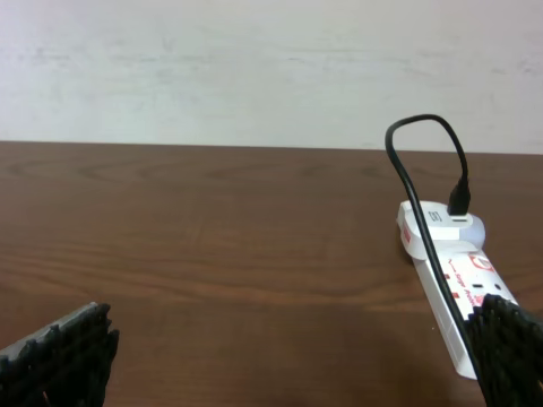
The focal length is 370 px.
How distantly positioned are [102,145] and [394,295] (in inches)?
21.14

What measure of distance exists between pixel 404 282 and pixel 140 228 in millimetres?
288

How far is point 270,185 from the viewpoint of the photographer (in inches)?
19.78

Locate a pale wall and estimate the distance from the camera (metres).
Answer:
(265,68), 0.557 metres

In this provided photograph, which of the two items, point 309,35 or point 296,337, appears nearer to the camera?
point 296,337

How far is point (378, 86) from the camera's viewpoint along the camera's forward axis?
1.823 ft

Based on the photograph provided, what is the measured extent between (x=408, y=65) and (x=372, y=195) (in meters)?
0.22

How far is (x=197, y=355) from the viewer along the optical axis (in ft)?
0.91

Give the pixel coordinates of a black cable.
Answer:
(459,200)

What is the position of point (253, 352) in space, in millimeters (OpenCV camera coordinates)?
(-13, 112, 278)

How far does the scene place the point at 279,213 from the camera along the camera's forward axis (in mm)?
443

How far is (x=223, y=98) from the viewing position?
58.5 centimetres

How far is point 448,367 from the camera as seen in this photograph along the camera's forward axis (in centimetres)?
26.0

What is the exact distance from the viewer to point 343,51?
53.5 cm

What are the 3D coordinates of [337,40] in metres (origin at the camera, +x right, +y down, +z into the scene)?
(0.097, -0.237, 0.528)

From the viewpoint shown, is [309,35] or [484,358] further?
[309,35]

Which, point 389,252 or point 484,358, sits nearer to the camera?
point 484,358

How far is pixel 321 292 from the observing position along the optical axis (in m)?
0.33

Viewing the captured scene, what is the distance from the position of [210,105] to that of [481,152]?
1.475ft
